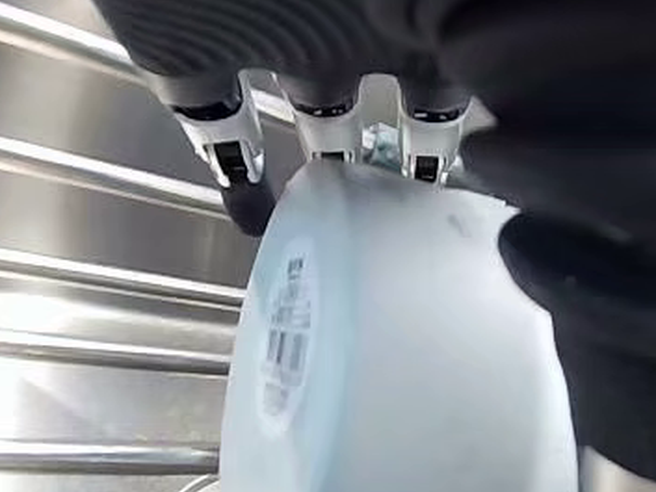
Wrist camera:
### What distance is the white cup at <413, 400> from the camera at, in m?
0.08 m.

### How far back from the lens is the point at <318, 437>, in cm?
9 cm.

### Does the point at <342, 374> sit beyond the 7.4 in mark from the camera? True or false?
False.

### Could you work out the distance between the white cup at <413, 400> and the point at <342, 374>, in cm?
1 cm.

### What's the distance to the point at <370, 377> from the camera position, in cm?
9 cm.

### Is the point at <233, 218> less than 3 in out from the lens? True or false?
False.

